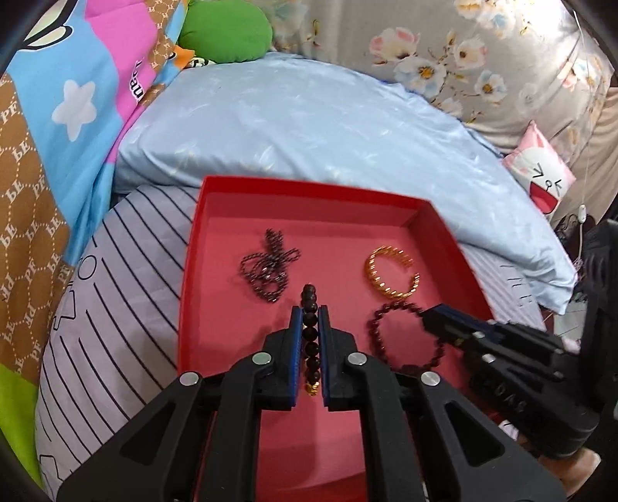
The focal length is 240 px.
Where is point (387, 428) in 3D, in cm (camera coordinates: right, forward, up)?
(1.9, 4.3, -4.3)

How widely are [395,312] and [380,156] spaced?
22.2 cm

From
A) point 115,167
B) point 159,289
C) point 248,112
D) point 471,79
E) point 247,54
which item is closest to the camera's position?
point 159,289

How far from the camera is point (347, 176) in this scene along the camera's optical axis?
246mm

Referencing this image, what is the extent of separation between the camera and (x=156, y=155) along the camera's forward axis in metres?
0.206

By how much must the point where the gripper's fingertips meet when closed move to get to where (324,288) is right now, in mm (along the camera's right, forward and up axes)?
(14, 66, 4)

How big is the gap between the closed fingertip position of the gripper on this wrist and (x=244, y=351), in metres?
0.058

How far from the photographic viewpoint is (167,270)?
169 mm

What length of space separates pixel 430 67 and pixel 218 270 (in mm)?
1066

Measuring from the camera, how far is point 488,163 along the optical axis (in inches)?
25.03

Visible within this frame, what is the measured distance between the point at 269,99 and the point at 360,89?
43.3 cm

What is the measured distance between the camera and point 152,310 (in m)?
0.146

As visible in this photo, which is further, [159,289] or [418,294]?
[418,294]

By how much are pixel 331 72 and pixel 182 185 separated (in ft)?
2.418

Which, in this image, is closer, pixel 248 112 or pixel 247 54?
pixel 248 112

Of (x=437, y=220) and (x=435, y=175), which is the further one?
(x=435, y=175)

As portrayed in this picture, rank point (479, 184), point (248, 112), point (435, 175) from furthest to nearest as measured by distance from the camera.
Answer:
point (479, 184) > point (435, 175) > point (248, 112)

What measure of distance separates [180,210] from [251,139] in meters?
0.111

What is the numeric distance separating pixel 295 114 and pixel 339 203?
19.7 cm

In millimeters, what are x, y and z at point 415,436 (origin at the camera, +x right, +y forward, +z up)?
(32, 49, -55)

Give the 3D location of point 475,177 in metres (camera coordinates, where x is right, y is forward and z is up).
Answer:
(0.380, 0.425, 0.168)

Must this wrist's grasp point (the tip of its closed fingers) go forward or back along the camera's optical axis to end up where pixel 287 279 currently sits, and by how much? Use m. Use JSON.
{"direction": "forward", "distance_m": 0.059}

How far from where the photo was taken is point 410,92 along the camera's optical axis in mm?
785

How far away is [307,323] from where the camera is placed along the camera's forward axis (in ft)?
0.388

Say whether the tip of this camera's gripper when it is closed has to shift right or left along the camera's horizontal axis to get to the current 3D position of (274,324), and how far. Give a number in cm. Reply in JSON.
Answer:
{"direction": "left", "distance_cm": 2.5}

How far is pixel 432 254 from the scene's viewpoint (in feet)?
0.790

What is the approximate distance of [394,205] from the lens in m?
0.244
